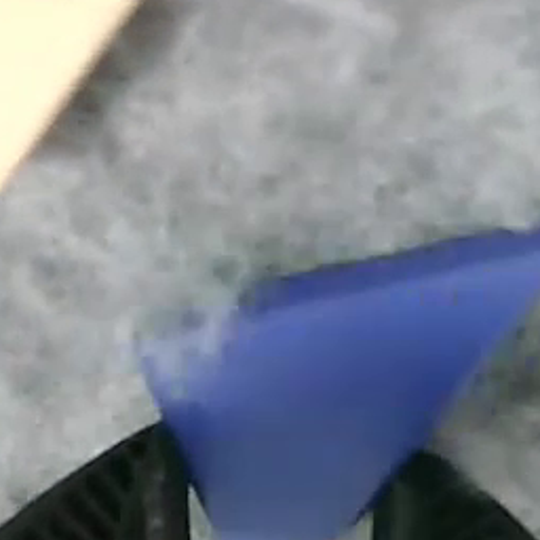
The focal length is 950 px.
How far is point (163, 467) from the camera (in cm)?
11.5
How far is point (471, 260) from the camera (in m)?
0.100
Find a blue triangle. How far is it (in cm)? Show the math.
Pixel: (340, 372)
Edges: (253, 288), (430, 437)
Apparent size = √((430 - 253)² + (437 - 288)²) = 231 px
Real size ≈ 2.7 cm
Depth = focal length · real size / apparent size = 950 · 2.7 / 231 = 11.1 cm
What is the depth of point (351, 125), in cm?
9.5
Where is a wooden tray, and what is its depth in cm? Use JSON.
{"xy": [13, 62], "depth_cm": 8.8}
